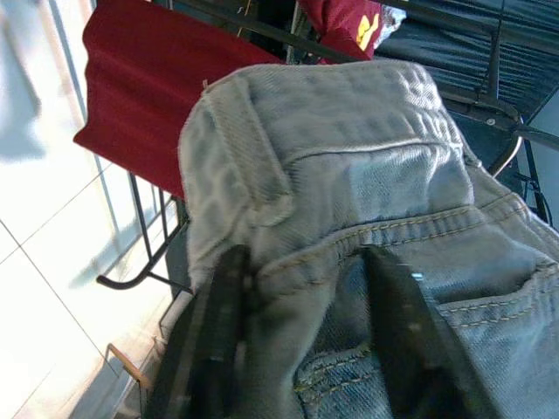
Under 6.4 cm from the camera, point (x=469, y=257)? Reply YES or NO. NO
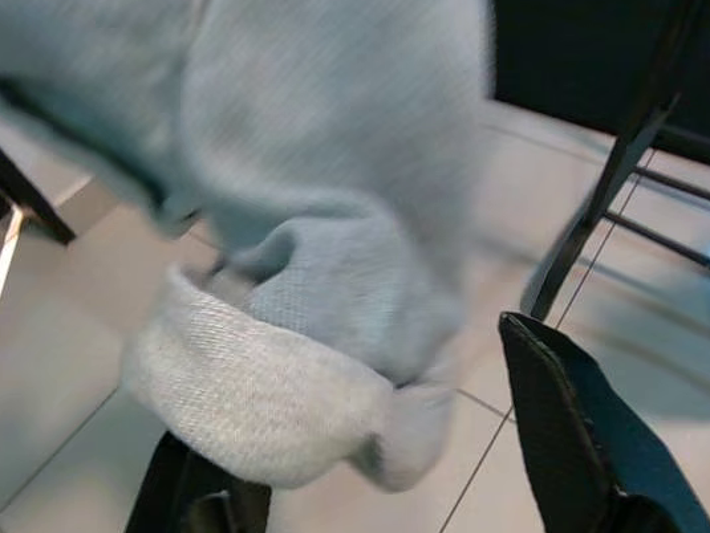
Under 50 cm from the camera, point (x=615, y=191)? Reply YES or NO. NO
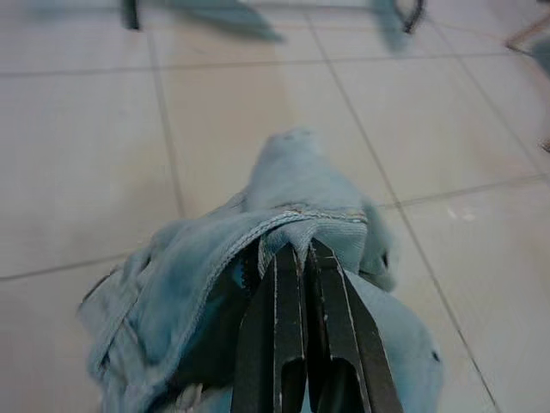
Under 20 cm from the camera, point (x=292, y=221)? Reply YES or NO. YES
